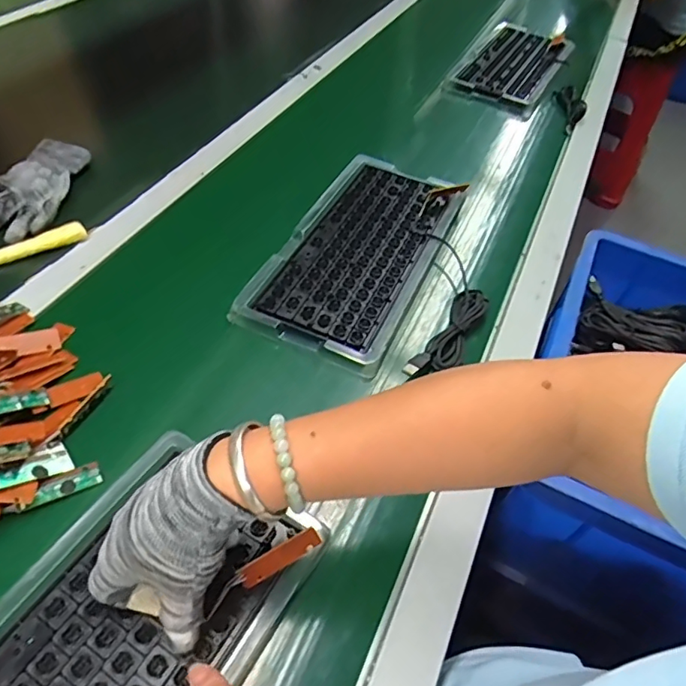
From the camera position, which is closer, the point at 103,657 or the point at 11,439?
the point at 103,657

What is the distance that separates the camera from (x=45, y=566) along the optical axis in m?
0.362

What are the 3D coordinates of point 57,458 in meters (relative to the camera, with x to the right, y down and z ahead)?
(-0.225, 0.091, 0.423)

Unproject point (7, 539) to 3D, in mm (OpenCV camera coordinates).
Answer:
(-238, 139, 380)

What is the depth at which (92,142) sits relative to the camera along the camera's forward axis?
5.823ft

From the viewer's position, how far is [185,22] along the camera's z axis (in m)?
1.511

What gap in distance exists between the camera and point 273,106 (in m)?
0.831

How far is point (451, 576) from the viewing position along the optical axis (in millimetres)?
381

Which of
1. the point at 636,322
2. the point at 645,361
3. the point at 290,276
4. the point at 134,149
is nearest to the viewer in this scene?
the point at 645,361

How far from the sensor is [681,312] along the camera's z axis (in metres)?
0.739

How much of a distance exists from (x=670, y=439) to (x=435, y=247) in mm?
409

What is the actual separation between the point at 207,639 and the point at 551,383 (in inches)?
10.40

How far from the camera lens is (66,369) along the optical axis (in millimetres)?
483

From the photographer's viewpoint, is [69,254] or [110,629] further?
[69,254]

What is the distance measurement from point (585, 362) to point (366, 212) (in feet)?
1.365

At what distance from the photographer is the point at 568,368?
0.285m

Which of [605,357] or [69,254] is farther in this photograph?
[69,254]

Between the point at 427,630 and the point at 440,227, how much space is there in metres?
0.437

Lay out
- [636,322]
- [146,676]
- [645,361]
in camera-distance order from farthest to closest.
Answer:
[636,322]
[146,676]
[645,361]

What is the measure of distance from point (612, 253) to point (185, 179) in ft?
1.868

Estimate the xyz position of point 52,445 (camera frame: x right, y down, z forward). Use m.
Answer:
(-0.231, 0.082, 0.428)

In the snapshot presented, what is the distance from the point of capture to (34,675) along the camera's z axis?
1.061 feet

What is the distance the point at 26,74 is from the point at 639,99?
2.175m
